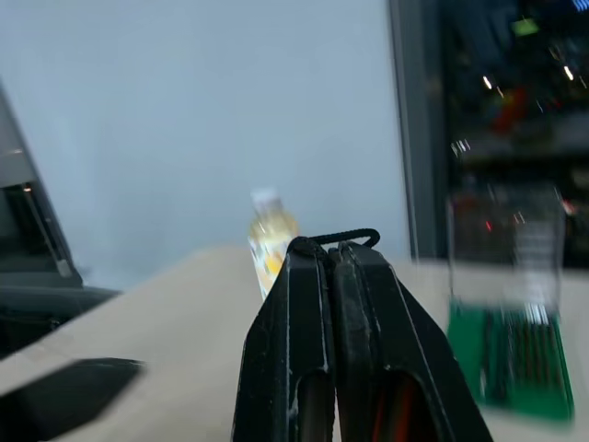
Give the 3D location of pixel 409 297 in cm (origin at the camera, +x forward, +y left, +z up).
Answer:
(6.9, -2.3, -1.5)

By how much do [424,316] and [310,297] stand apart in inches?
0.83

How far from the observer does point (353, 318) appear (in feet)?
0.214

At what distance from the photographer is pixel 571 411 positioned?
0.926 ft

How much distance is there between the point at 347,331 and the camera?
0.209 ft

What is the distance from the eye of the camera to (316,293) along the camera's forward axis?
0.069 m

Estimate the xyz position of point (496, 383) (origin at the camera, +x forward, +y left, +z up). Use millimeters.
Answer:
(314, -180, -142)

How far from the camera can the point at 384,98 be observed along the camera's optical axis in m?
0.699

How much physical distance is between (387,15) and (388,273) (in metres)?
0.698

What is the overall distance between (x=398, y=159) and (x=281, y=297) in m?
0.715

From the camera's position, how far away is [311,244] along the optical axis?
84mm

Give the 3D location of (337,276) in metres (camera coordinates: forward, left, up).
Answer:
(0.075, -0.010, -0.012)

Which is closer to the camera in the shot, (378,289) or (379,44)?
(378,289)

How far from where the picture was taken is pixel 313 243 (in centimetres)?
8.5

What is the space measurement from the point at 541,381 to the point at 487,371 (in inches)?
1.60

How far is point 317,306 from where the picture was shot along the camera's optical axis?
2.60 inches

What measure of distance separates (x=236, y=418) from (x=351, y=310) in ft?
0.087

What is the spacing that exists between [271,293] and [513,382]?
13.05 inches

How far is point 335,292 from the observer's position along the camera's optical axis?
0.238 ft
